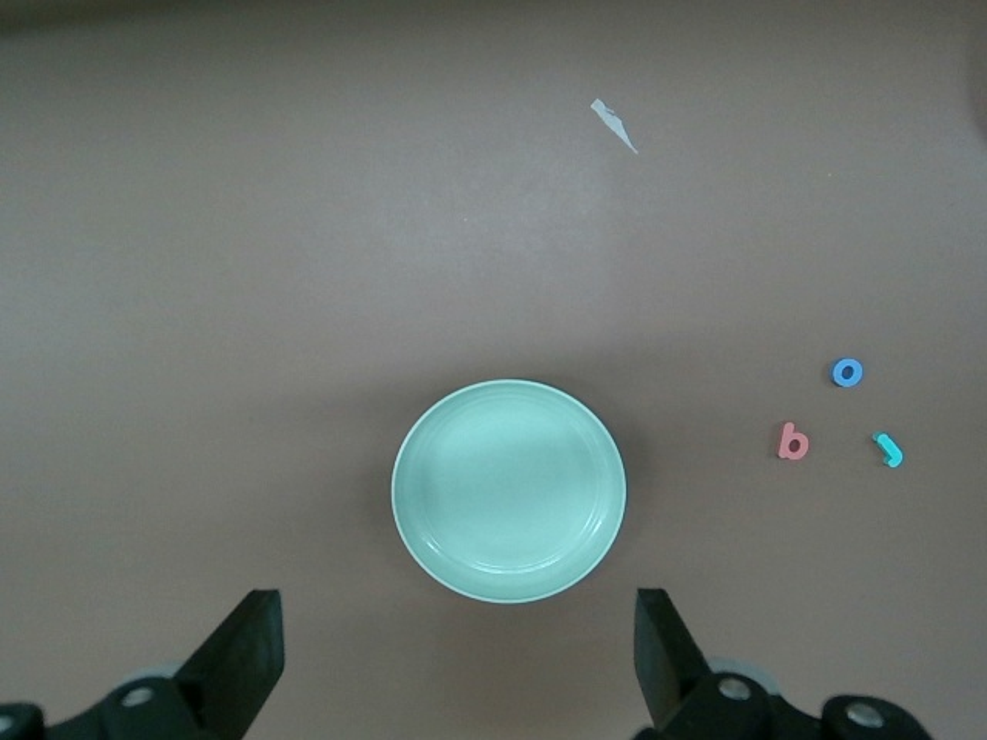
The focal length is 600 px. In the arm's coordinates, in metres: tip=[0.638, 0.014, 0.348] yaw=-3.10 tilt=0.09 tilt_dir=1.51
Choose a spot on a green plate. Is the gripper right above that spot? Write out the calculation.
Green plate: pixel (509, 486)
Going straight down, the gripper lands at: (489, 381)
Offset right in the picture: about 0.015 m
Offset up in the picture: about -0.097 m
Picture right, in the arm's axes = (cos(yaw), sin(yaw)) = (cos(-3.10), sin(-3.10)) = (-0.999, -0.042)
Picture up, in the arm's axes = (-sin(yaw), cos(yaw)) = (0.042, -0.999)
Move = offset right * picture right + offset up * picture up = 0.015 * (-0.999, -0.042) + (-0.097) * (0.042, -0.999) = (-0.019, 0.096) m
Target = tip + move = (0.638, 0.014) + (-0.019, 0.096) = (0.619, 0.110) m
Length of the move = sqrt((-0.019)^2 + 0.096^2) = 0.098 m
Lined up (within 0.02 m)? 0.098 >= 0.02, so no
